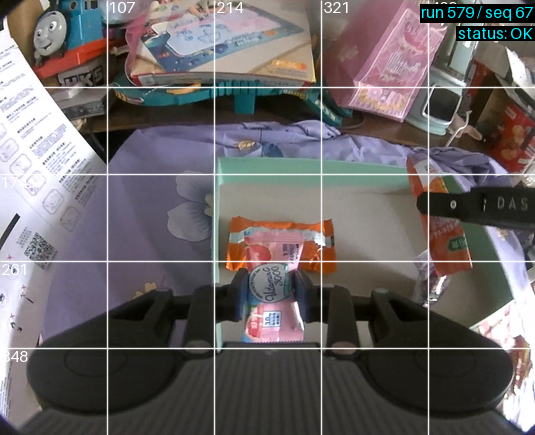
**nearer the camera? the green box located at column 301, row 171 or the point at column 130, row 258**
The point at column 130, row 258 is the nearer one.

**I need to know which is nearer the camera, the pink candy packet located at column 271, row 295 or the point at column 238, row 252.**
the pink candy packet located at column 271, row 295

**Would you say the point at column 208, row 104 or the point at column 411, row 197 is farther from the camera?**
The point at column 208, row 104 is more distant.

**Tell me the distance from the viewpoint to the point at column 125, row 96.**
34.3 centimetres.

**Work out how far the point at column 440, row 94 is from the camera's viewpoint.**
It's about 44.8 centimetres away.

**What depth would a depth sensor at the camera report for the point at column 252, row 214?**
The camera is 29.5 centimetres from the point at column 252, row 214.

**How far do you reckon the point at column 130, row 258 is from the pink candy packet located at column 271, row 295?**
It's about 18.6 centimetres.

